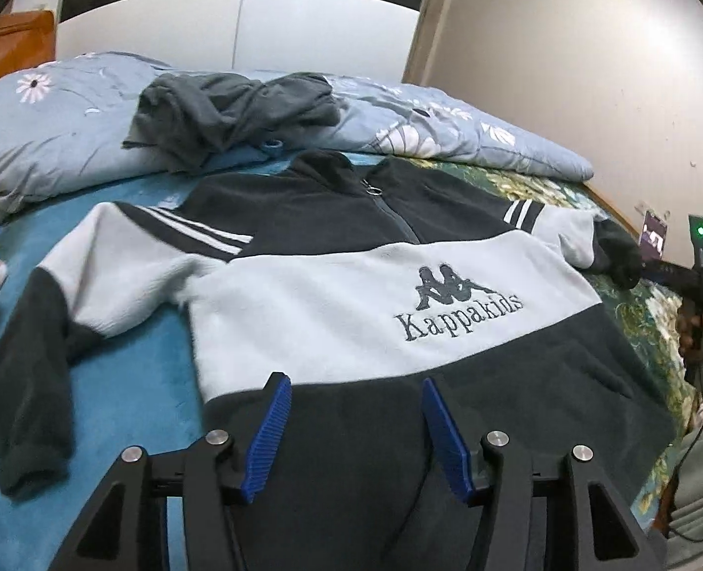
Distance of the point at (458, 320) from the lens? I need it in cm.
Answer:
Its depth is about 22.7 cm.
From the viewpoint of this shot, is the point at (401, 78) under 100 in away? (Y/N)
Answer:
Y
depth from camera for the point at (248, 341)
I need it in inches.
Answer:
The point at (248, 341) sits about 6.8 in away.
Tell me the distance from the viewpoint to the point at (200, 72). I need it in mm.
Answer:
About 919 mm.
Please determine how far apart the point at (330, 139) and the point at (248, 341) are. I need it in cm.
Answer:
The distance is about 39.0 cm.
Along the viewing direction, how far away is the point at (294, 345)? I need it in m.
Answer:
Depth: 0.180 m.
